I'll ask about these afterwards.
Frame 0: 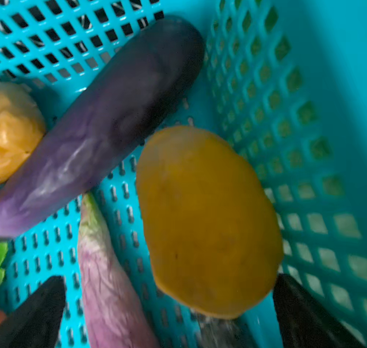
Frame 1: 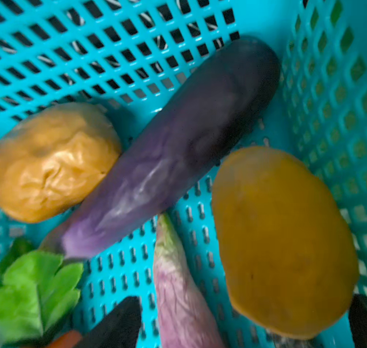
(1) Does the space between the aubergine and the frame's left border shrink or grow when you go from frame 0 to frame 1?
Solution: grow
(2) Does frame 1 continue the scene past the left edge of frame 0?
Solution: yes
